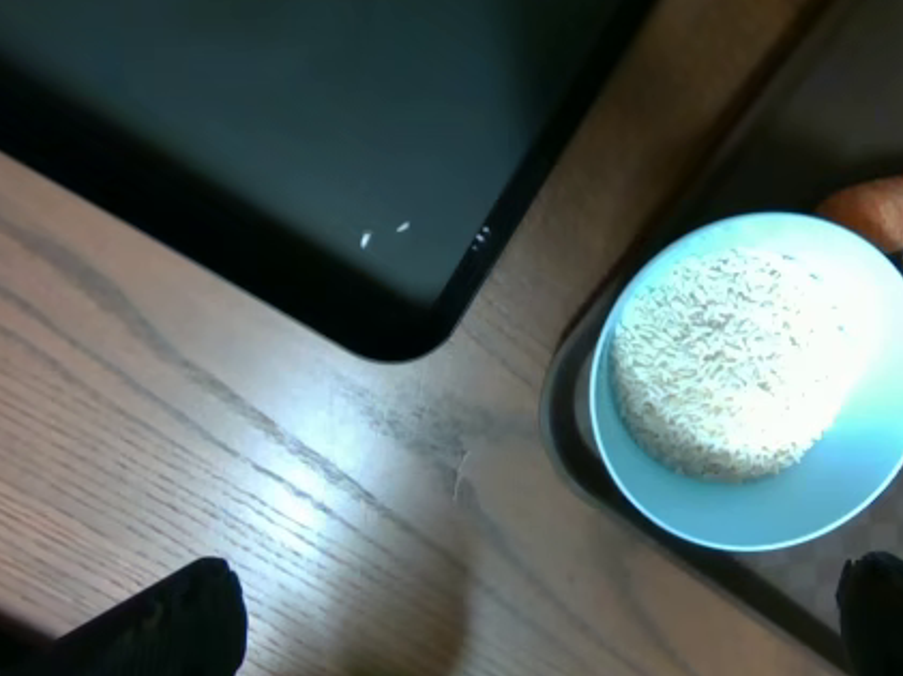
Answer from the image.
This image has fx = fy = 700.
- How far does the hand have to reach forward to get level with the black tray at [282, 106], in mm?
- ~198 millimetres
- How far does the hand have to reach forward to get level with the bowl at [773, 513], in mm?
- ~138 millimetres
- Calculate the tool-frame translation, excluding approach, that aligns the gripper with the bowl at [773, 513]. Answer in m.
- 0.090 metres to the right, 0.101 metres down
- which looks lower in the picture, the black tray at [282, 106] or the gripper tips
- the gripper tips
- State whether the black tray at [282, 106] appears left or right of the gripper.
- left
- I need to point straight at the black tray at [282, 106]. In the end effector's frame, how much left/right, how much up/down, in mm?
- 94 millimetres to the left, 39 millimetres up
